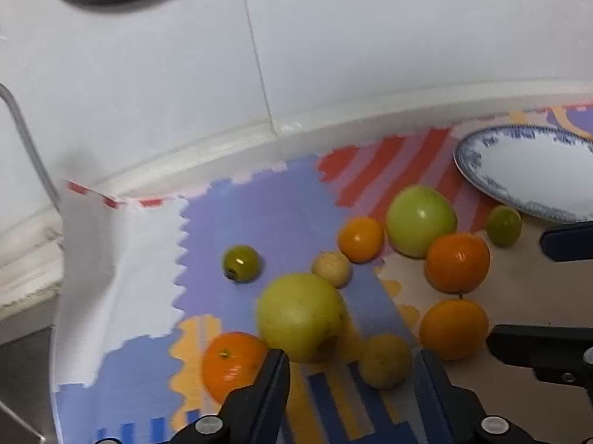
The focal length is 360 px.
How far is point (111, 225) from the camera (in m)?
0.305
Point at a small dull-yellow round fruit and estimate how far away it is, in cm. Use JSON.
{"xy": [385, 356], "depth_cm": 17.4}
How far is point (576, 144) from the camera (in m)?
0.359
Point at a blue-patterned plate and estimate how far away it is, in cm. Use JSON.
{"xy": [554, 174], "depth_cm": 32.2}
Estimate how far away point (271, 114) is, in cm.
36.0
